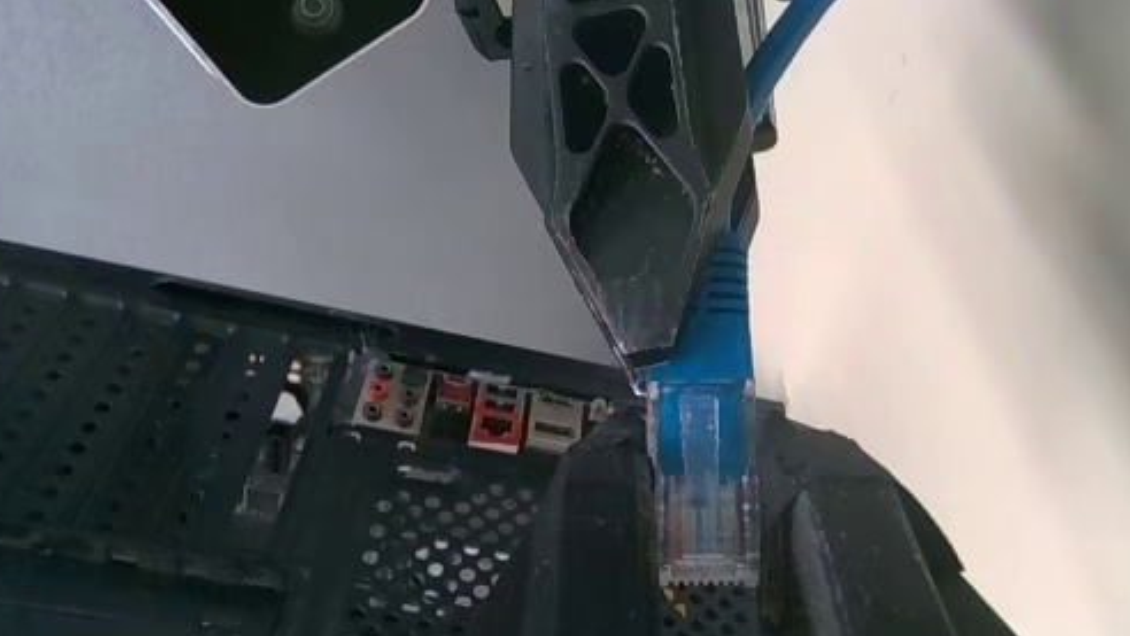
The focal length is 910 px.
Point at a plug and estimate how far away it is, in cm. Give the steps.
Pixel: (703, 478)
Edge pixels: (647, 410), (751, 407)
Apparent size = sqrt((751 - 647)^2 + (410 - 407)^2) = 104 px
True size: about 1.1 cm
Depth = focal length * true size / apparent size = 910 * 1.1 / 104 = 9.6 cm
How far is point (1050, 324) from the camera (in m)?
0.218
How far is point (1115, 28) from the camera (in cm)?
21.3
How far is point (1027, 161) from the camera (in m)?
0.238
